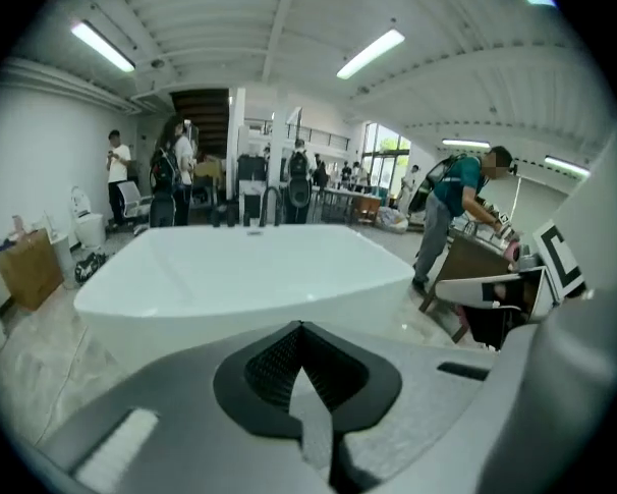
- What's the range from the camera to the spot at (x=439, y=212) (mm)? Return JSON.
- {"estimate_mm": 1178}
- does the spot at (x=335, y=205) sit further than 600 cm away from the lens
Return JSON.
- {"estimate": false}
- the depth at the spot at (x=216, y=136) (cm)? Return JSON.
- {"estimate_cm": 321.7}
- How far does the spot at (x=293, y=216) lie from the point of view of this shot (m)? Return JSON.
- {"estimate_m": 2.596}
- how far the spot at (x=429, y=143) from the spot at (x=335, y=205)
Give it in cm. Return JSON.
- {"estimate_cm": 360.0}
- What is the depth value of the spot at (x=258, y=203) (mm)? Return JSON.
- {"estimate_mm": 2525}
